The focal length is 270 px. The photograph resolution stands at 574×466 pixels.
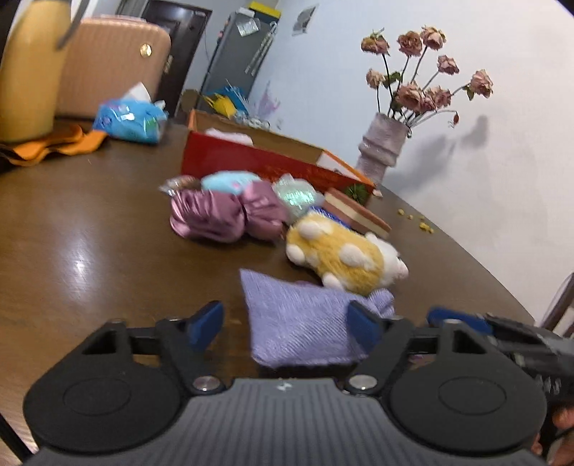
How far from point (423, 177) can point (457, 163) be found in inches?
5.95

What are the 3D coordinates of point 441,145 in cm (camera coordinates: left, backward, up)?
(-55.5, -79.8, 33.3)

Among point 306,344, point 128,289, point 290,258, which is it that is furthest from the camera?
point 290,258

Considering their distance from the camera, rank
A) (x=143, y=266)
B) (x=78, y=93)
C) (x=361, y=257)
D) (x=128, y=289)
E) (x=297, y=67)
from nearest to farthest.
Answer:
(x=128, y=289), (x=143, y=266), (x=361, y=257), (x=78, y=93), (x=297, y=67)

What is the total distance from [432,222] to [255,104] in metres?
2.398

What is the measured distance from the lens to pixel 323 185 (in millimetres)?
427

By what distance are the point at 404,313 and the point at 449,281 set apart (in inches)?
8.51

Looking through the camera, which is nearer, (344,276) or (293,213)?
(344,276)

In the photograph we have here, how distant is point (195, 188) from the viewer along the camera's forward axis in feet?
1.112

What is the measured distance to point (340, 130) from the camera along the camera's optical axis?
1352mm

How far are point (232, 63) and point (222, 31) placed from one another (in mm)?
457

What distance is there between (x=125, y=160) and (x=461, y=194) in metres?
0.904

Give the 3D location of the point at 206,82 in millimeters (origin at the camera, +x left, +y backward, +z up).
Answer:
(918, -2604, 1804)

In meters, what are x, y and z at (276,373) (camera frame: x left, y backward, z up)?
(0.006, -0.155, -0.086)

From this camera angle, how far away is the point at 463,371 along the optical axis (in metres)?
0.054

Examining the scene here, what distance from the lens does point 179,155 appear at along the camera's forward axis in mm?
429

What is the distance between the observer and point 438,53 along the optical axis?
763mm

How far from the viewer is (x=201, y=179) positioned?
1.186 feet

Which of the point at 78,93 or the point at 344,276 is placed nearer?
the point at 344,276

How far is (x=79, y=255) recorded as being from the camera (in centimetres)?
16.4

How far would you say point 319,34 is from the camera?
1609mm

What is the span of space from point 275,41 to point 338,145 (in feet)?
6.663

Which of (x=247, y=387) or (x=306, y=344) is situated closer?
(x=247, y=387)
